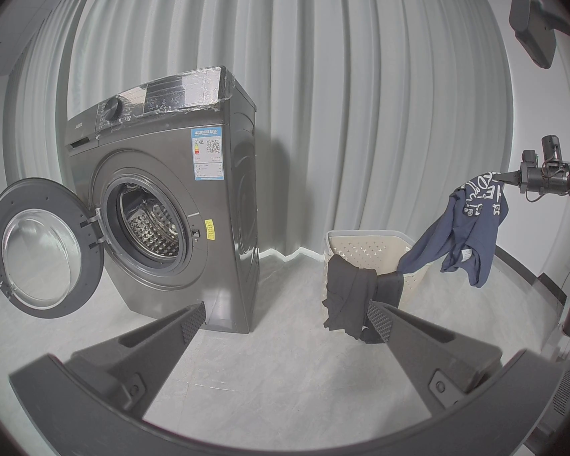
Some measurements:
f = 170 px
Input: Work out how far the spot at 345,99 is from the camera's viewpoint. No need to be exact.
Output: 0.71 m
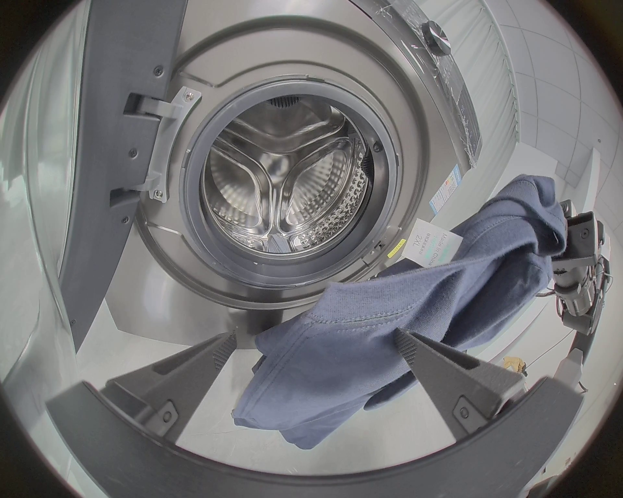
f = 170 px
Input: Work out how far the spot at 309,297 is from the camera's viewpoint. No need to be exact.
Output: 0.37 m
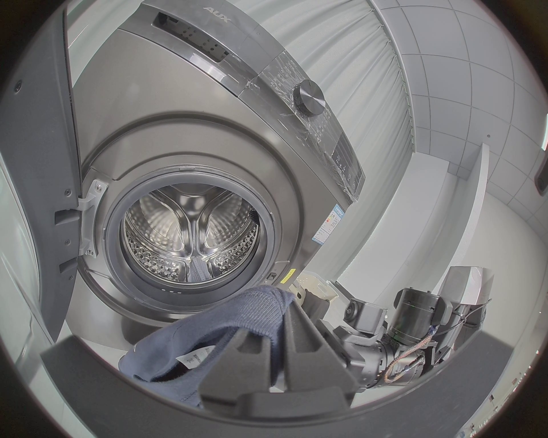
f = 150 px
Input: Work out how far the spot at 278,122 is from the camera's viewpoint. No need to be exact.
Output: 0.20 m
